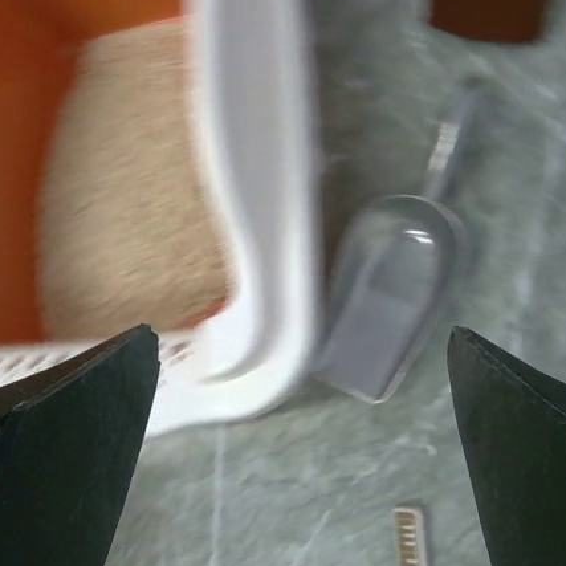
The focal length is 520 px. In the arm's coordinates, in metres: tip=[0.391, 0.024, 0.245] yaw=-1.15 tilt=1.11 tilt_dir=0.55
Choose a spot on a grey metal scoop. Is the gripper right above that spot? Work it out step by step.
Grey metal scoop: at (403, 252)
Going straight down, the gripper lands at: (398, 367)
Error right in the picture ≈ 0.006 m
Error up in the picture ≈ 0.084 m
Picture right, in the arm's axes = (cos(yaw), sin(yaw)) = (cos(-1.15), sin(-1.15)) = (0.408, -0.913)
Picture up, in the arm's axes = (-sin(yaw), cos(yaw)) = (0.913, 0.408)
Move = error right * picture right + error up * picture up = 0.006 * (0.408, -0.913) + 0.084 * (0.913, 0.408) = (0.079, 0.029) m
New position = tip + move = (0.391, 0.024) + (0.079, 0.029) = (0.470, 0.053) m
Length of the move = sqrt(0.079^2 + 0.029^2) = 0.084 m
Lined up (within 0.02 m)? 0.084 >= 0.02, so no
